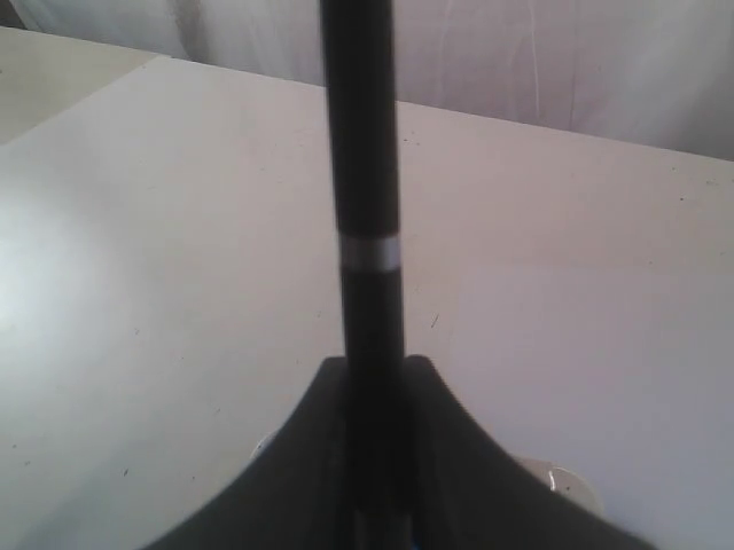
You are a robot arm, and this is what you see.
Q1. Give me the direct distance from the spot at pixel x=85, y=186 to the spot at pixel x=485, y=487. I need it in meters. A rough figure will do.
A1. ~0.83 meters

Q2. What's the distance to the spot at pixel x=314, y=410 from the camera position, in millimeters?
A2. ~95 millimeters

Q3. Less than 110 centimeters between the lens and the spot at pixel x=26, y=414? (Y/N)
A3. Y

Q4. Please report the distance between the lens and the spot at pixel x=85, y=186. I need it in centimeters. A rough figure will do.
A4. ~79 centimeters

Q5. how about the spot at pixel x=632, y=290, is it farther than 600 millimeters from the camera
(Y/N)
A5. N

